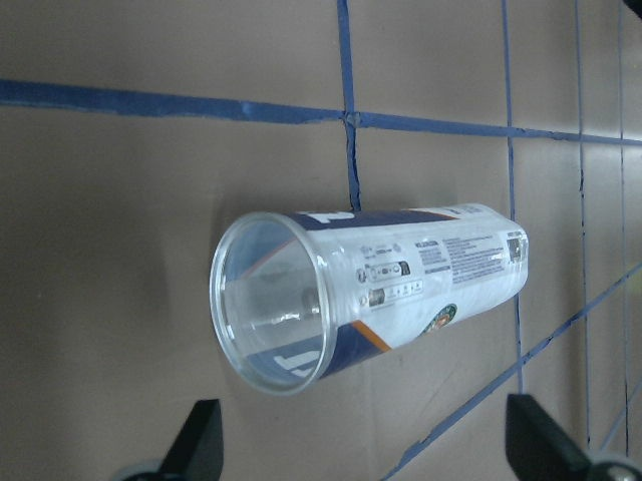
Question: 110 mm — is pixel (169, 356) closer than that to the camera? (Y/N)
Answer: N

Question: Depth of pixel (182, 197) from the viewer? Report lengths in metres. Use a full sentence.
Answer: Along the camera's viewing axis, pixel (182, 197) is 0.21 m out.

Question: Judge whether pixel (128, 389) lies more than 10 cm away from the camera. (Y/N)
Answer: Y

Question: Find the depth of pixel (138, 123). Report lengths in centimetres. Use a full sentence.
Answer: Measured from the camera, pixel (138, 123) is 19 cm away.

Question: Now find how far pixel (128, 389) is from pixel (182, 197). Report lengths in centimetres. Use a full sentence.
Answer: The Euclidean distance from pixel (182, 197) to pixel (128, 389) measures 8 cm.

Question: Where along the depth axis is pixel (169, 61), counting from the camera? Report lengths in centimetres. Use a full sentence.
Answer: The estimated depth of pixel (169, 61) from the camera is 20 cm.

